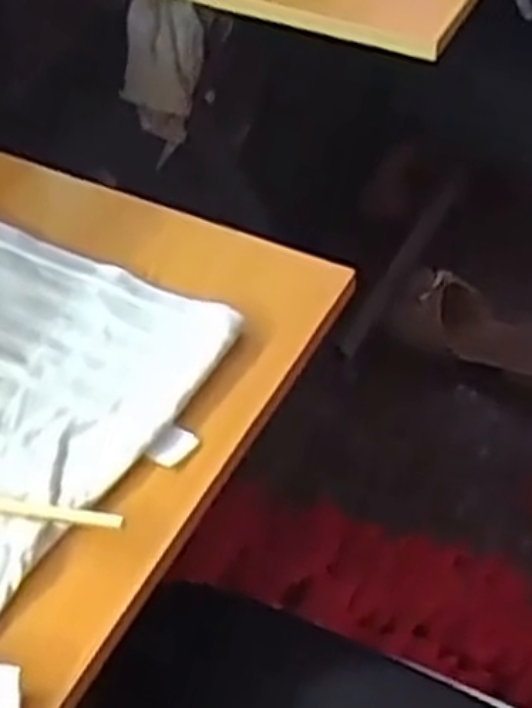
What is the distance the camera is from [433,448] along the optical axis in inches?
42.43

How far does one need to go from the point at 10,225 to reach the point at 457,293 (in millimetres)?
676

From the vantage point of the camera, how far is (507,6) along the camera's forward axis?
2.484 ft

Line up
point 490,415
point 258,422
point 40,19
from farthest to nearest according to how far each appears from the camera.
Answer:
1. point 490,415
2. point 40,19
3. point 258,422

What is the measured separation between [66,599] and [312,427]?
61.6 cm

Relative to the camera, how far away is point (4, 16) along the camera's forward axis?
100.9 cm

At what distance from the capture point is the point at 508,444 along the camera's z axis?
1097mm

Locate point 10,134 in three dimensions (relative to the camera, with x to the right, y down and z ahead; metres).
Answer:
(-0.263, -0.226, 1.130)

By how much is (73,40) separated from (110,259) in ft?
1.60

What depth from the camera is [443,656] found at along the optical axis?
0.86 metres

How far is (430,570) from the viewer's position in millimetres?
898

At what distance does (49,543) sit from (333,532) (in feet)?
1.53

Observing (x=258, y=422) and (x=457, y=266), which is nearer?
(x=258, y=422)

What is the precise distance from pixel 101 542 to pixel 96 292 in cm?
15.4

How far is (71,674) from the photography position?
438 mm

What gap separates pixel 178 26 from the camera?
88.1cm

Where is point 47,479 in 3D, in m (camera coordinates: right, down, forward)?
(-0.098, 0.057, 0.491)

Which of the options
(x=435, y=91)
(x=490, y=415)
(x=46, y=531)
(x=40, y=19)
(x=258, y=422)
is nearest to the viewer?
(x=46, y=531)

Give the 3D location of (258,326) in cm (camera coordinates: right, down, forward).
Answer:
(-0.4, -1.4, 55.5)

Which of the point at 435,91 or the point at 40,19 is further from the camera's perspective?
the point at 40,19

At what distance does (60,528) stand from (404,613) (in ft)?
1.50

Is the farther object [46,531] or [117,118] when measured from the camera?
[117,118]

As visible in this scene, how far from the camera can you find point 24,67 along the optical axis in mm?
1059
